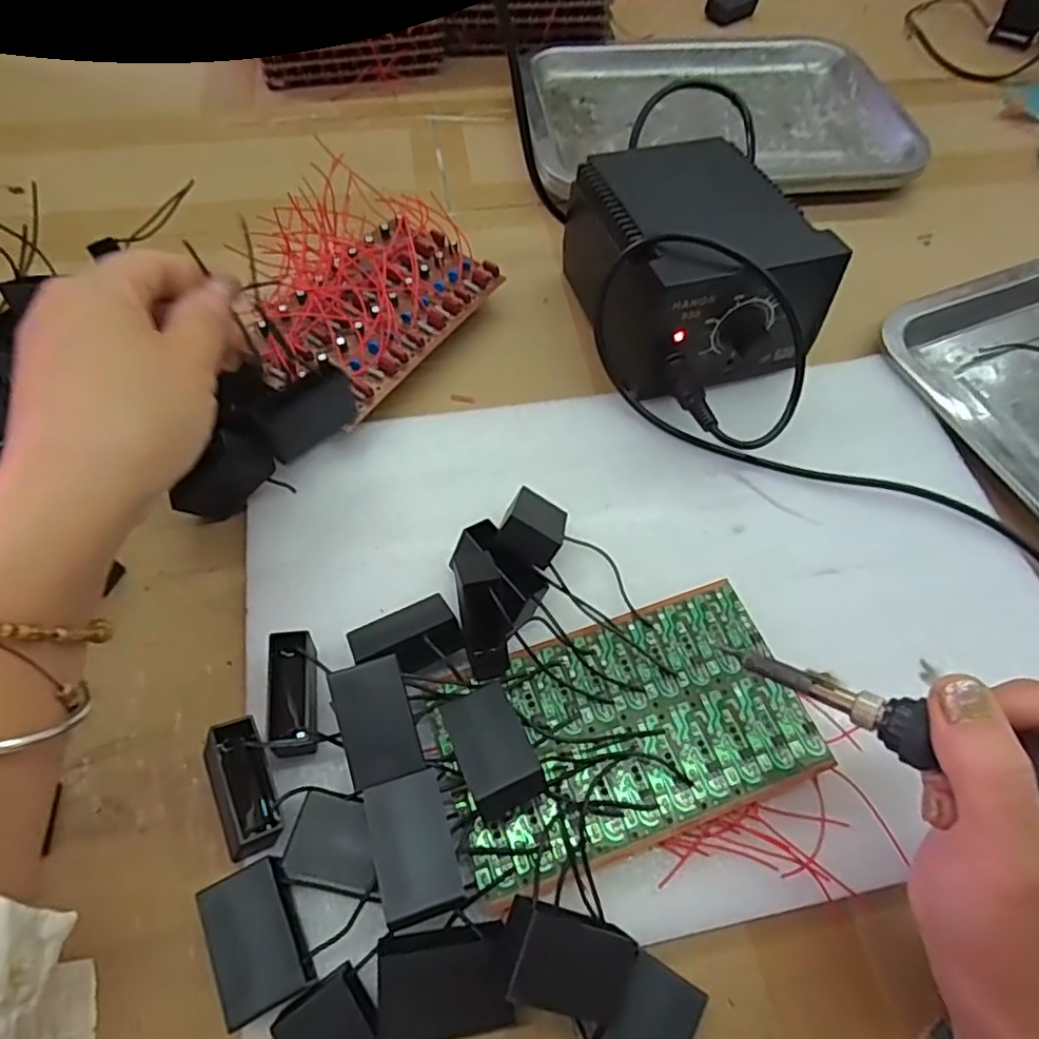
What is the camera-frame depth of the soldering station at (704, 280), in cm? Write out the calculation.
Edges: (563, 260), (850, 260)
Real span parallel to the image plane: about 17.7 cm
Span in the image = 850 - 563 = 287 px
Focal length: about 640 px
Distance from the camera = focal length * real span / span in the image = 640 * 17.7 / 287 = 39.5 cm
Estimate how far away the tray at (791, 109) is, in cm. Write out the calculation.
Edges: (526, 132), (906, 111)
Real span parallel to the image plane: about 32.3 cm
Span in the image = sqrt((906 - 526)^2 + (132 - 111)^2) = 381 px
Distance from the camera = focal length * real span / span in the image = 640 * 32.3 / 381 = 54.3 cm
